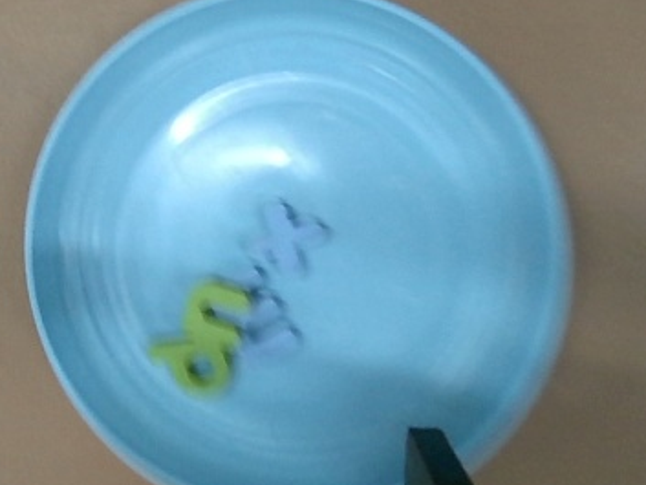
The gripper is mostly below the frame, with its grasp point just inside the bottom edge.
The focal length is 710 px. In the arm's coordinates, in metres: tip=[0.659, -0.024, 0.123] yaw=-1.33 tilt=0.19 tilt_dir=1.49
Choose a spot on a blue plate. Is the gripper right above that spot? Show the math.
Blue plate: at (419, 116)
Going straight down, the gripper lands at: (268, 344)
Offset right in the picture ≈ 0.060 m
Offset up in the picture ≈ 0.088 m
Picture right, in the arm's axes = (cos(yaw), sin(yaw)) = (cos(-1.33), sin(-1.33)) = (0.238, -0.971)
Picture up, in the arm's axes = (-sin(yaw), cos(yaw)) = (0.971, 0.238)
Move = offset right × picture right + offset up × picture up = 0.060 × (0.238, -0.971) + 0.088 × (0.971, 0.238) = (0.100, -0.037) m
New position = tip + move = (0.659, -0.024) + (0.100, -0.037) = (0.759, -0.061) m
Length of the move = √(0.100² + (-0.037)²) = 0.107 m
Lined up (within 0.02 m)? 0.107 ≥ 0.02, so no
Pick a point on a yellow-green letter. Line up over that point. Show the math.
Yellow-green letter: at (204, 339)
Going straight down, the gripper lands at: (268, 344)
Offset right in the picture ≈ -0.025 m
Offset up in the picture ≈ 0.002 m
Picture right, in the arm's axes = (cos(yaw), sin(yaw)) = (cos(-1.33), sin(-1.33)) = (0.238, -0.971)
Picture up, in the arm's axes = (-sin(yaw), cos(yaw)) = (0.971, 0.238)
Move = offset right × picture right + offset up × picture up = -0.025 × (0.238, -0.971) + 0.002 × (0.971, 0.238) = (-0.004, 0.025) m
New position = tip + move = (0.659, -0.024) + (-0.004, 0.025) = (0.655, 0.001) m
Length of the move = √((-0.004)² + 0.025²) = 0.025 m
Lined up before the move (within 0.02 m)? 0.025 ≥ 0.02, so no
